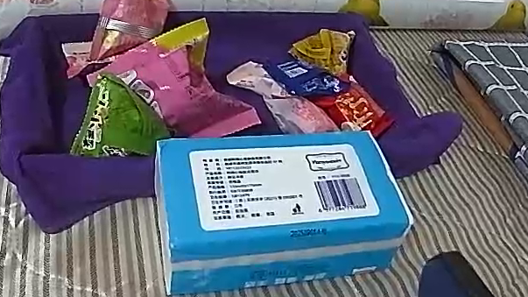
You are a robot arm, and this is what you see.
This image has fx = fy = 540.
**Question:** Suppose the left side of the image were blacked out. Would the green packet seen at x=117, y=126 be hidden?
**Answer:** Yes.

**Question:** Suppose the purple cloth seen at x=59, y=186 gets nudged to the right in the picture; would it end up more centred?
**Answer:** Yes.

